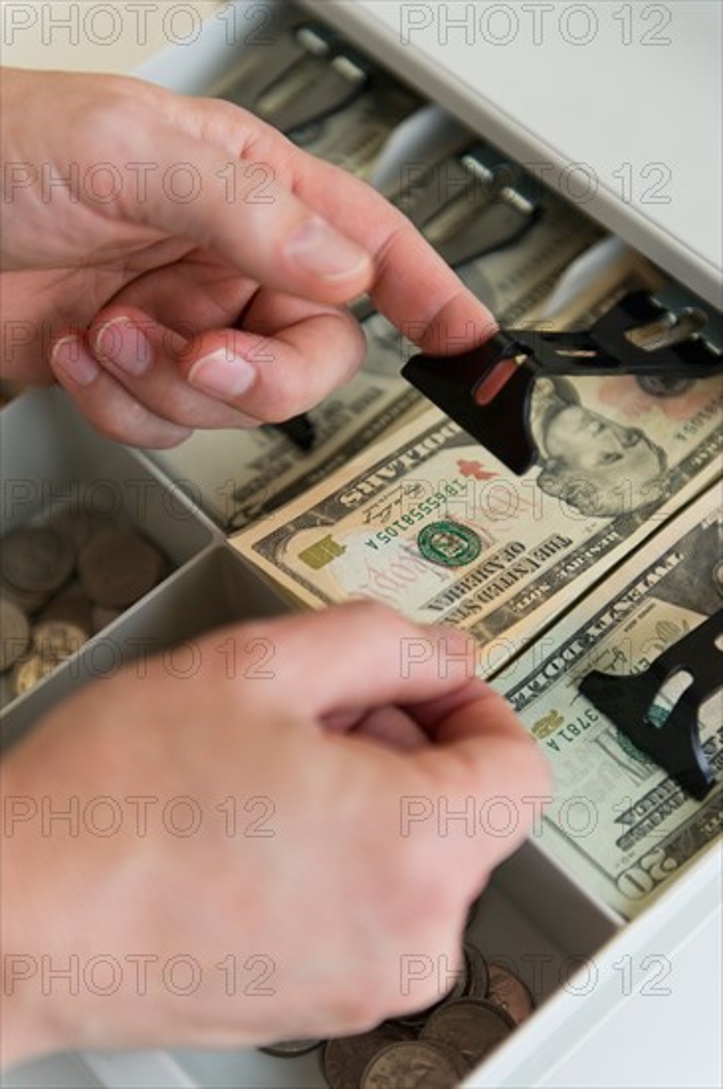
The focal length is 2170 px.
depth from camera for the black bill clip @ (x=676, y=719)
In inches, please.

About 20.1 inches

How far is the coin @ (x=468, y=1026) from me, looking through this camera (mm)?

About 516 millimeters

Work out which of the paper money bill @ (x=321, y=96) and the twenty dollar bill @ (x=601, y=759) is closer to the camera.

The twenty dollar bill

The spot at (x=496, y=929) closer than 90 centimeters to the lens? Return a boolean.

True

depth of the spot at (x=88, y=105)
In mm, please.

About 509 millimeters

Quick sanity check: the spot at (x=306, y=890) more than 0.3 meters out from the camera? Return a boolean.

True

